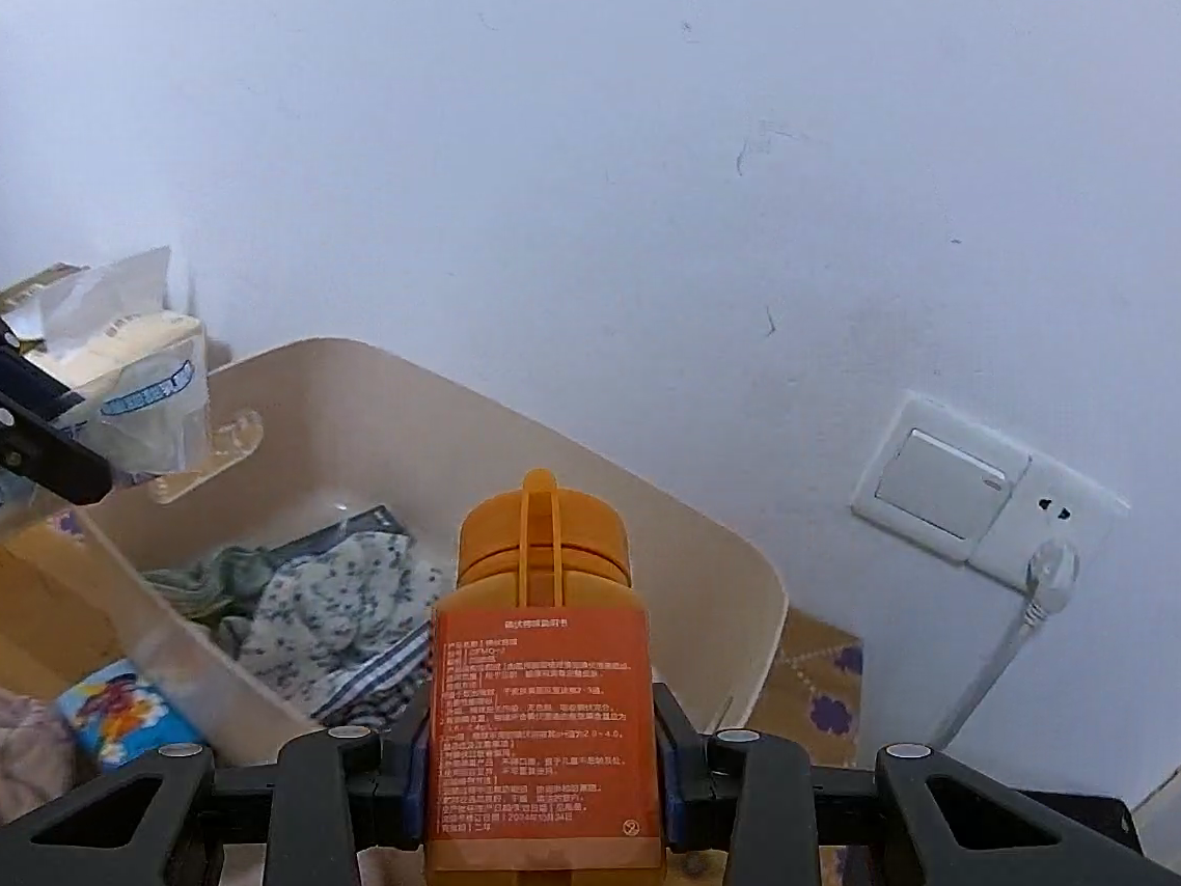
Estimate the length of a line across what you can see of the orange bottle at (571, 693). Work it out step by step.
Physical size ≈ 3.1 cm
Edge pixels: (433, 693), (651, 693)
Size in the image = 651 - 433 = 218 px
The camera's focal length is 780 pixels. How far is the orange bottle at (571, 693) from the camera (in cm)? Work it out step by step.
Depth = focal length × physical size / size in the image = 780 × 3.1 / 218 = 11.1 cm
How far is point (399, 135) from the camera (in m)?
0.42
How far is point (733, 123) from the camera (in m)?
0.36
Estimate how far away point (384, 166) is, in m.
0.43
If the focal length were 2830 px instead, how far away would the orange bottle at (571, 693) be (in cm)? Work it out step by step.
Depth = focal length × physical size / size in the image = 2830 × 3.1 / 218 = 40.2 cm
